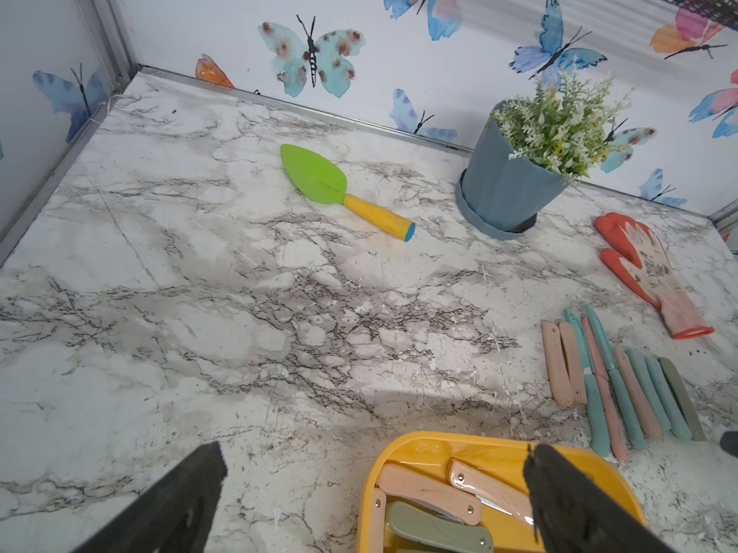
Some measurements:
Of the box located at <496, 444> and point <203, 509>, the camera is farther from the box located at <496, 444>.
The direct distance between the box located at <496, 444> and point <42, 325> works out to 40.6 cm.
Relative to the camera, point <110, 254> sits at a depth of 31.6 cm.
Measured from the camera, point <470, 259> is 43.9 cm away.
